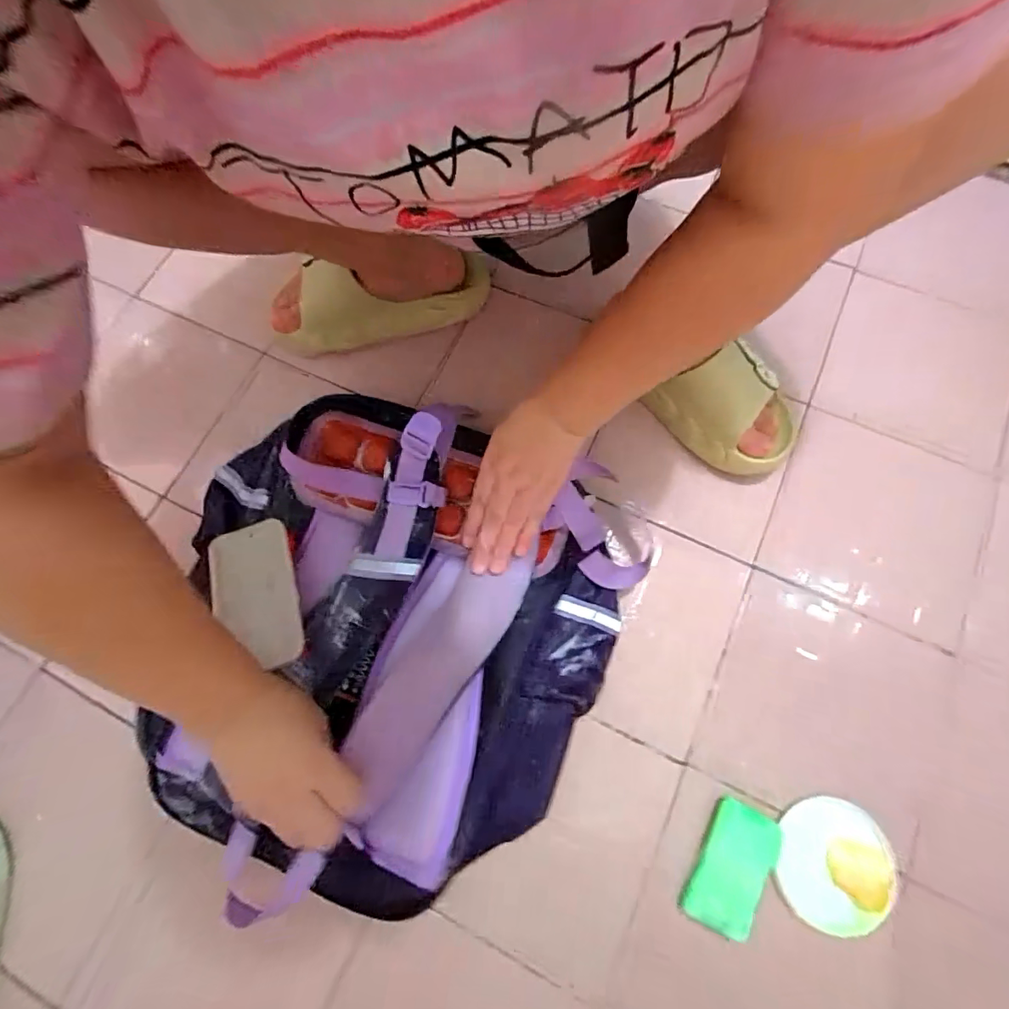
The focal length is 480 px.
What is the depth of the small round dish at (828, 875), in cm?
41.4
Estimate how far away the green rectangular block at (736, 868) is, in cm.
40.9
